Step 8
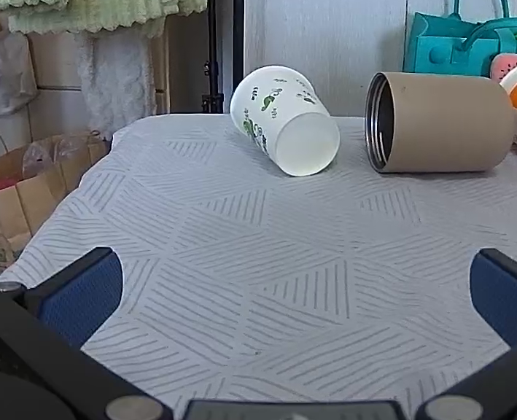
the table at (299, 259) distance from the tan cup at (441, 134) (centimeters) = 15
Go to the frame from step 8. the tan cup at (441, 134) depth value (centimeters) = 37
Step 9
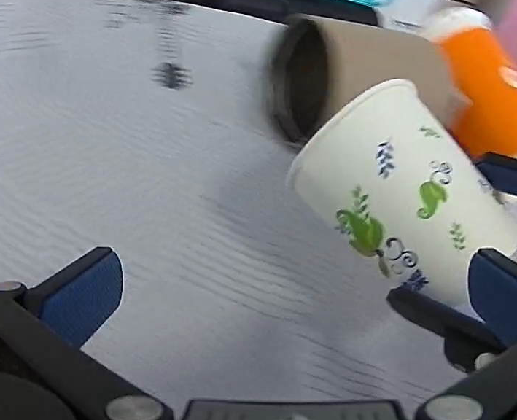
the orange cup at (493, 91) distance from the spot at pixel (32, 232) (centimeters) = 30
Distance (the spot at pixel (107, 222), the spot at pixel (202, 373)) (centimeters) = 8
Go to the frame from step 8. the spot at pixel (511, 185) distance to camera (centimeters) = 38
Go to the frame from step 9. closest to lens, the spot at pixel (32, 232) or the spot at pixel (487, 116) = spot at pixel (32, 232)
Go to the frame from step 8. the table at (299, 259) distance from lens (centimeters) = 29
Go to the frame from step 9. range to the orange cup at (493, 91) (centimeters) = 35
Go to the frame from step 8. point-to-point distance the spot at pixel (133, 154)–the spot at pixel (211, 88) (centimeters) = 98
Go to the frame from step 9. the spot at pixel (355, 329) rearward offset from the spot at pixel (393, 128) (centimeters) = 7
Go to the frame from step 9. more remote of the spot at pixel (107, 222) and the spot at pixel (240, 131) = spot at pixel (240, 131)
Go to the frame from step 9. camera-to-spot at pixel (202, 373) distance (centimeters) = 21
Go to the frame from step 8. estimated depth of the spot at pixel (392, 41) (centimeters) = 105
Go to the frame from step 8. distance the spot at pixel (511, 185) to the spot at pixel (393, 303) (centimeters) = 19
